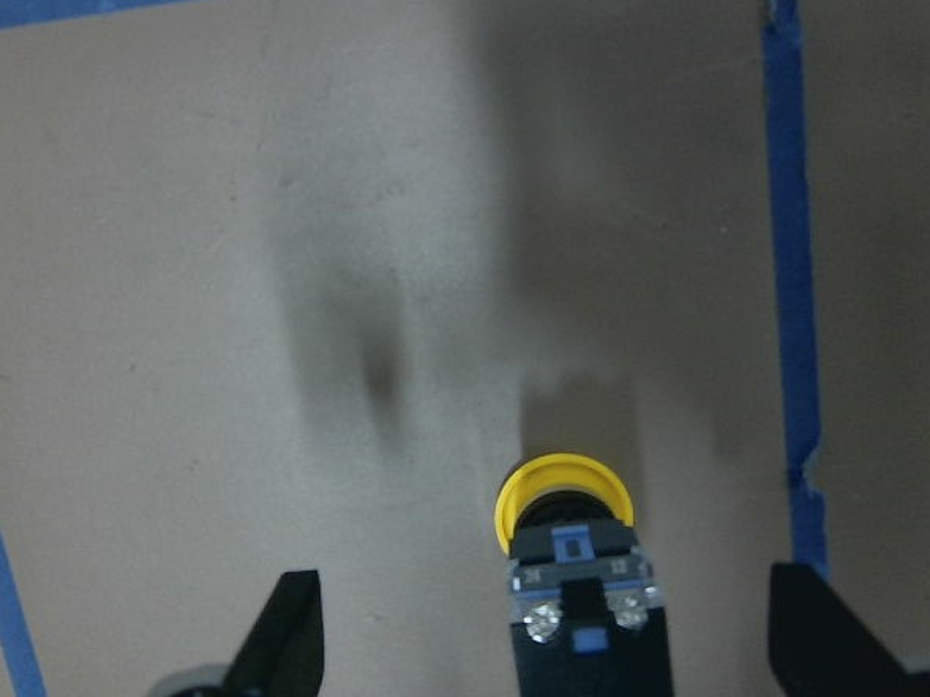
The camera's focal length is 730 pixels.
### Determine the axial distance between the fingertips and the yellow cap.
~0.047 m.

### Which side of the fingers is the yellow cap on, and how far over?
Right: 0.009 m.

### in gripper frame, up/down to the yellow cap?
Up: 0.010 m.

